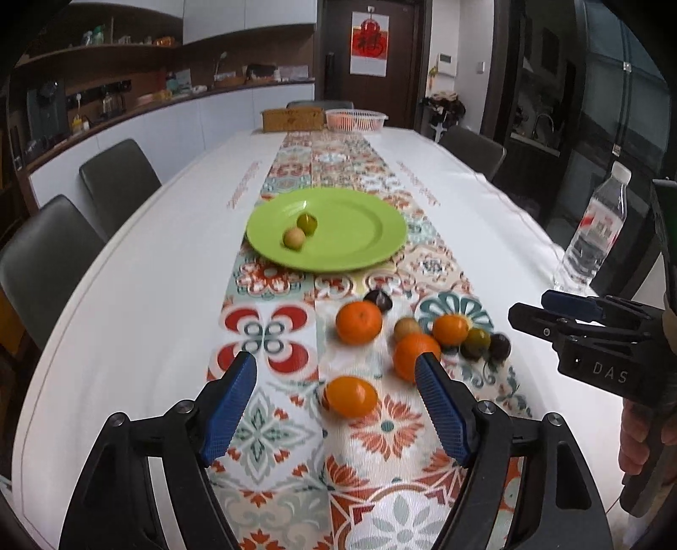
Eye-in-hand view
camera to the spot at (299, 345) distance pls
I'd say 23.2 cm.

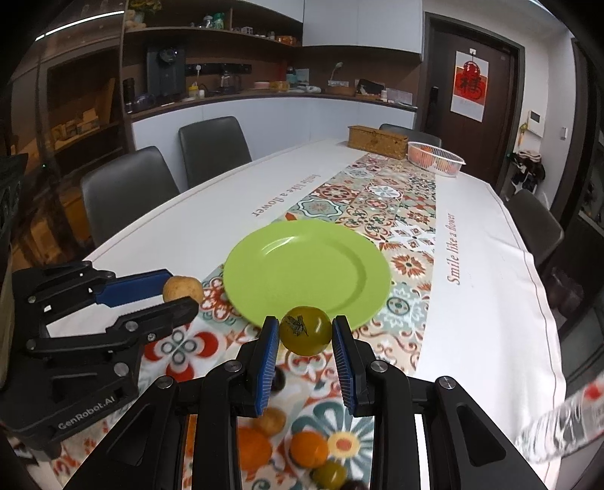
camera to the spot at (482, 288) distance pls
I'd say 30.5 cm.

